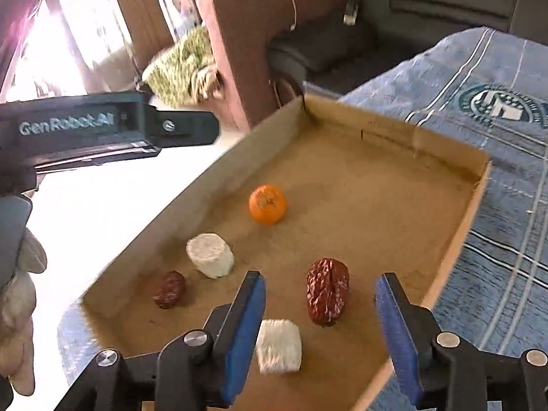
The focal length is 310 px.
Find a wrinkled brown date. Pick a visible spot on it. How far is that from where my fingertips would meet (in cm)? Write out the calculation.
Where the fingertips would meet: pixel (321, 284), depth ≈ 12.9 cm
Wrinkled brown date: pixel (327, 277), depth ≈ 19.3 cm
Forward = object depth − fingertip depth = 19.3 − 12.9 = 6.4 cm
Right of the fingertips ≈ 0.5 cm
Down from the fingertips ≈ 1.4 cm
Distance = √(forward² + right² + down²) = √(6.4² + 0.5² + 1.4²) = 6.6 cm
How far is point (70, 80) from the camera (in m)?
2.023
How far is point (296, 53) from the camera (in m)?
1.262
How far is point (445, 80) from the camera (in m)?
0.392
